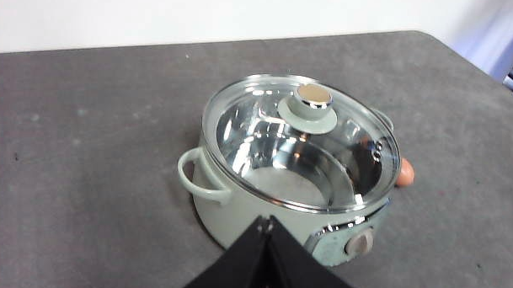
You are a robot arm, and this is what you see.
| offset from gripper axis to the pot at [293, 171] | right: 41 mm, down: 156 mm |
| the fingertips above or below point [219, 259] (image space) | above |
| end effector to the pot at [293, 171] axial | 408 mm |
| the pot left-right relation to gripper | right |
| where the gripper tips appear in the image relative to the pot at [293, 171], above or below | below |
